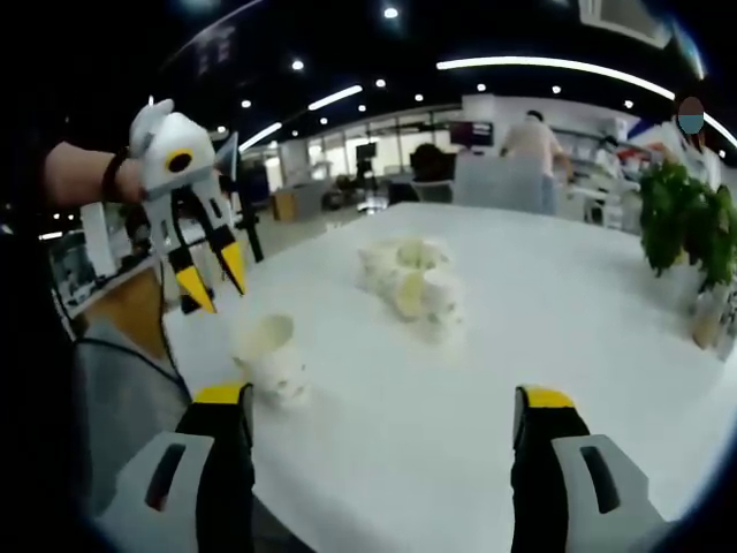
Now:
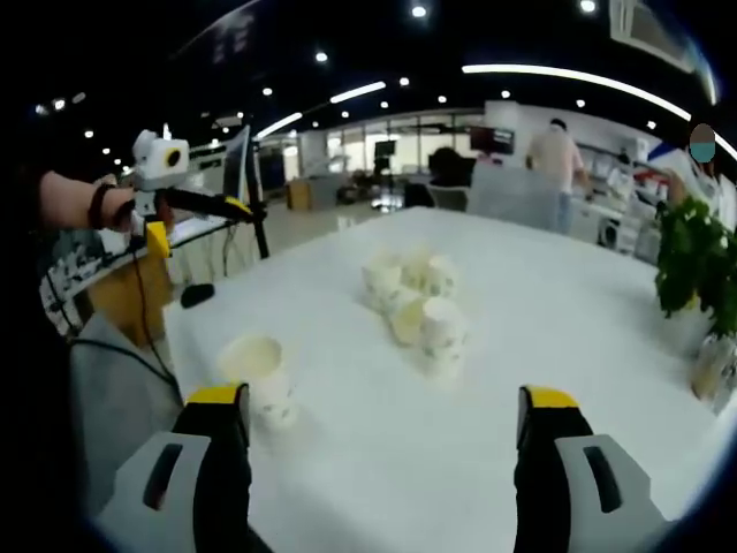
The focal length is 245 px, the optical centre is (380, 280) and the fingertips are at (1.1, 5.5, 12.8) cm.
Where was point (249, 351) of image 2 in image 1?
[259, 329]
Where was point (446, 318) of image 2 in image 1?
[447, 284]
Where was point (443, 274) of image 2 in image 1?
[438, 251]
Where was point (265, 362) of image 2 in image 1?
[277, 335]
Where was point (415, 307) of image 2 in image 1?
[415, 279]
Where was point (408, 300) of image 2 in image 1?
[408, 273]
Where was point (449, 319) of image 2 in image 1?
[450, 285]
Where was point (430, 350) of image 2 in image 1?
[434, 316]
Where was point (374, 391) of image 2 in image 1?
[383, 362]
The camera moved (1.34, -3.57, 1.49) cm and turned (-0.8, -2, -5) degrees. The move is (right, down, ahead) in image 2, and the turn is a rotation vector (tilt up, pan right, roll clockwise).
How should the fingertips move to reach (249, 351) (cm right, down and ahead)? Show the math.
Same point in image 1: (259, 329)
Lens distortion: too large to triangulate
Depth by eye ≈ 21.3 cm
Right of the camera ≈ -13.2 cm
Down from the camera ≈ 7.1 cm
From the fingertips = (right, down, depth) − fingertips = (-13.2, 7.1, 21.3) − (1.1, 5.5, 12.8) = (-14.3, 1.6, 8.5) cm
Between the fingers? no
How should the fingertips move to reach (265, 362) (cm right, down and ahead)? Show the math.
Same point in image 1: (277, 335)
Lens distortion: too large to triangulate
Depth by eye ≈ 20.7 cm
Right of the camera ≈ -11.0 cm
Down from the camera ≈ 7.8 cm
From the fingertips = (right, down, depth) − fingertips = (-11.0, 7.8, 20.7) − (1.1, 5.5, 12.8) = (-12.1, 2.3, 7.9) cm
Between the fingers? no
